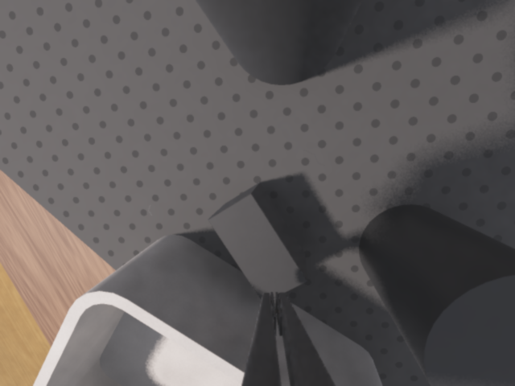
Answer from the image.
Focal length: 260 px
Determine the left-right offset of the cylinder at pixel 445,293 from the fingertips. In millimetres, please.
51 millimetres to the right.
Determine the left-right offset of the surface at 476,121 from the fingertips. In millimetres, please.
111 millimetres to the right.
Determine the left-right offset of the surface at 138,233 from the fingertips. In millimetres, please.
90 millimetres to the left.
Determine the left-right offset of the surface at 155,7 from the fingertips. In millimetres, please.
66 millimetres to the left.
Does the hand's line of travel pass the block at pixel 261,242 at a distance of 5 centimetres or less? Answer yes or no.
Yes.
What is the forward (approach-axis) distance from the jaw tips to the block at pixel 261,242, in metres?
0.016 metres.
